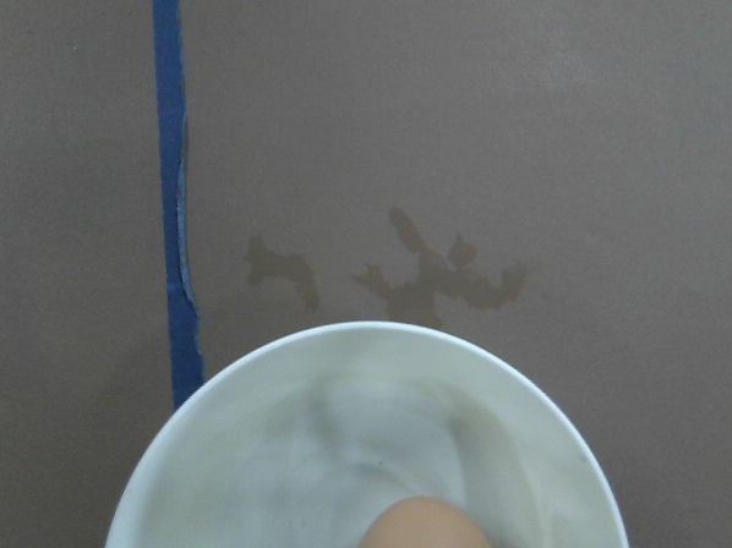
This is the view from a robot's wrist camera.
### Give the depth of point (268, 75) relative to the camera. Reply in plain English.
Roughly 0.207 metres.

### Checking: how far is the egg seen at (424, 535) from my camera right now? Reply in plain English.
I'd say 0.155 metres.

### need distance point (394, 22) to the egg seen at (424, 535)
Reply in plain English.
Estimated: 0.177 metres.

